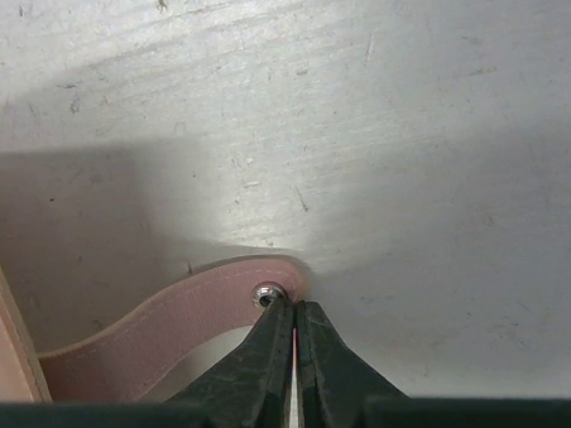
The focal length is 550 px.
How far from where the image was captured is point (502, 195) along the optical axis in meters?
0.13

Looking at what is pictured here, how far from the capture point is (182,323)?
0.16 metres

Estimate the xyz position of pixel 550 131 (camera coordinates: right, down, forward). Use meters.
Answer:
(0.061, -0.019, 0.124)

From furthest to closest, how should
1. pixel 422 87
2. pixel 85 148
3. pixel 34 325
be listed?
pixel 34 325 → pixel 85 148 → pixel 422 87

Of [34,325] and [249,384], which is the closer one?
[249,384]

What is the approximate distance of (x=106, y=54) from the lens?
0.459ft

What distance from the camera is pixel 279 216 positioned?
0.14m

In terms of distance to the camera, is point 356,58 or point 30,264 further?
point 30,264

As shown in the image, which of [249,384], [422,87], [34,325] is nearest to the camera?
[249,384]

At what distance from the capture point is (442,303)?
0.14m

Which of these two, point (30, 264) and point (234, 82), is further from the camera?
point (30, 264)

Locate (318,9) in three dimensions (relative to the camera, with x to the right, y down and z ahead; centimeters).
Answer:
(0.8, -4.6, 12.6)

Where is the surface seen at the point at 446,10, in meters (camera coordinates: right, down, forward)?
(0.035, -0.044, 0.121)

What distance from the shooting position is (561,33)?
11.8cm

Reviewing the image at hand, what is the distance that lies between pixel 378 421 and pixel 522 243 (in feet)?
0.38

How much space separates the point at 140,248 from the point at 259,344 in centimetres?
6.4

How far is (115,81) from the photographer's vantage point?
0.465 ft

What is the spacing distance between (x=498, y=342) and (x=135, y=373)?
0.340 ft

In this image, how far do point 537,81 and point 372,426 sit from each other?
11.1 cm

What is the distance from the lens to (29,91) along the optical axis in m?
0.15

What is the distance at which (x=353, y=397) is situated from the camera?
0.262ft

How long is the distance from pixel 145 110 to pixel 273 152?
0.04 m
